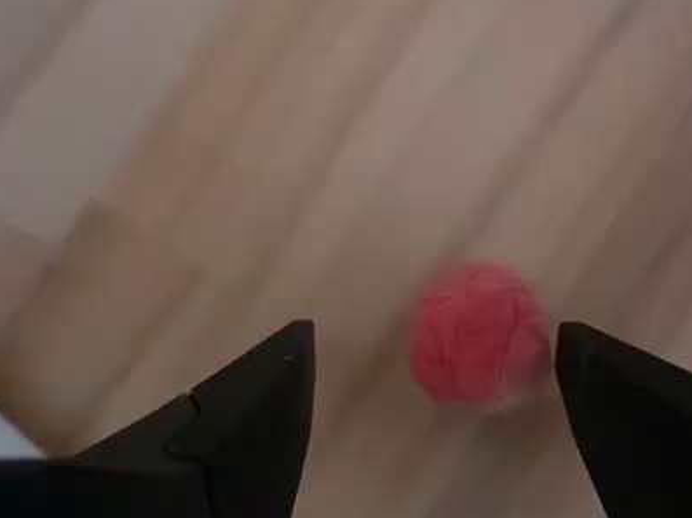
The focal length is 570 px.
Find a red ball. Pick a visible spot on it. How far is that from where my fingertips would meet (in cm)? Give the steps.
Where the fingertips would meet: at (438, 353), depth ≈ 11.0 cm
Red ball: at (478, 337), depth ≈ 10.2 cm
Forward = object depth - fingertip depth = 10.2 - 11.0 = -0.8 cm
Right of the fingertips ≈ 0.7 cm
Down from the fingertips ≈ -0.4 cm
Total distance = √(forward² + right² + down²) = √((-0.8)² + 0.7² + (-0.4)²) = 1.1 cm
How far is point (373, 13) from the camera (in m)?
0.120
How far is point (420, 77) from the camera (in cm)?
12.1
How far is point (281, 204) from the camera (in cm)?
11.8
